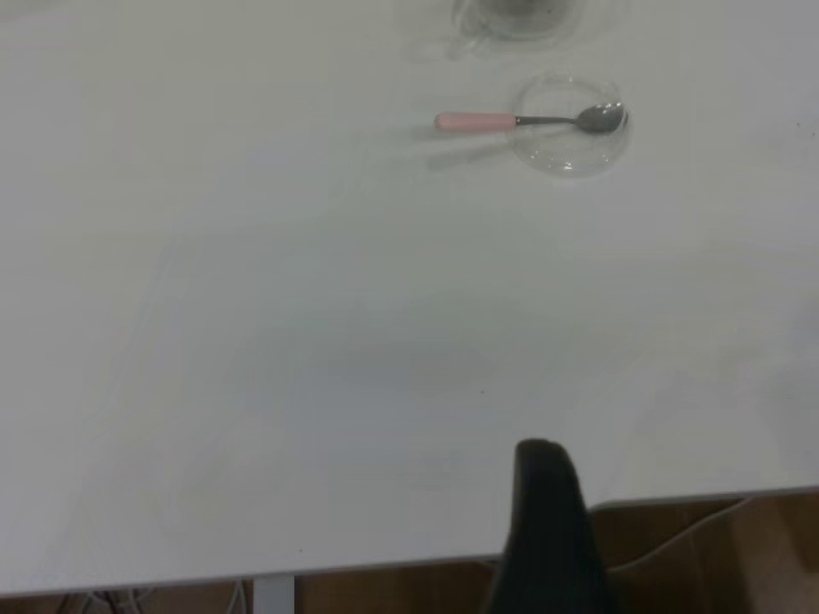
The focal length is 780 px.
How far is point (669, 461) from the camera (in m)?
0.47
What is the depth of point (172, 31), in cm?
62.5
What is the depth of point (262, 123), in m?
0.58
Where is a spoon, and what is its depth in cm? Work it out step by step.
Position in the image: (602, 118)
Edge pixels: (437, 128), (624, 117)
Apparent size = √((624 − 437)² + (128 − 117)²) = 187 px
Real size ≈ 13.9 cm
Depth = focal length × real size ÷ apparent size = 780 × 13.9 ÷ 187 = 58.0 cm
